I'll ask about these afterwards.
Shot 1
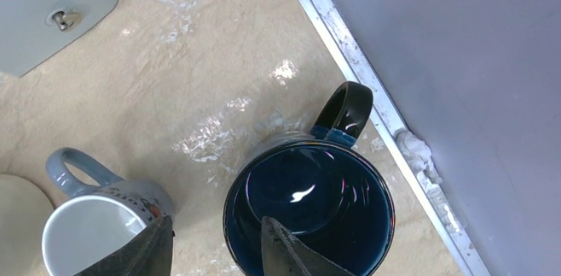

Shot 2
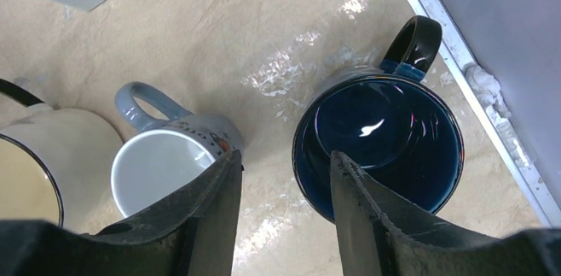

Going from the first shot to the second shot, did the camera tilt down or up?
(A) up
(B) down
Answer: B
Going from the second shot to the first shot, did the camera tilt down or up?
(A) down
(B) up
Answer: B
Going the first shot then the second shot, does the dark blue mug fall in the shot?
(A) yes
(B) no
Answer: B
